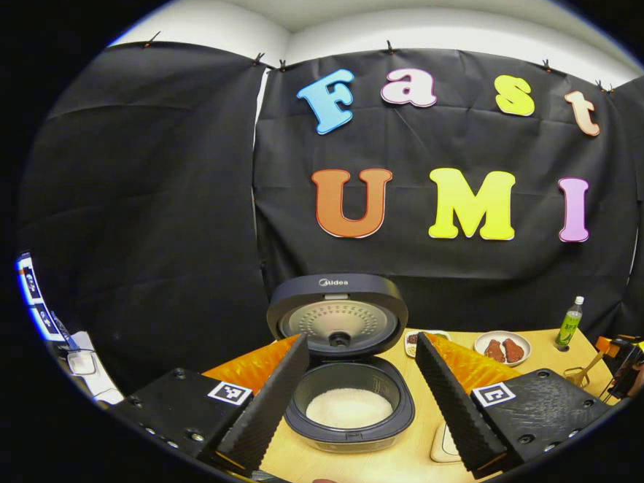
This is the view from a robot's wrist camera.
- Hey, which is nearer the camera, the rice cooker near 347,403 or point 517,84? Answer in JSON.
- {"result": "rice cooker near 347,403"}
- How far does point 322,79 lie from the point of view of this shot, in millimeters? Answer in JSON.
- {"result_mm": 805}
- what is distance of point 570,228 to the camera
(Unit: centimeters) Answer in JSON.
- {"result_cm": 48.7}
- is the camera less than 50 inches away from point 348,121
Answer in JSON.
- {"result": true}
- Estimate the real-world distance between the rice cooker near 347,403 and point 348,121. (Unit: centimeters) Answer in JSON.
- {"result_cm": 102.8}
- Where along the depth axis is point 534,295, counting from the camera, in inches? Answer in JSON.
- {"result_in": 23.8}
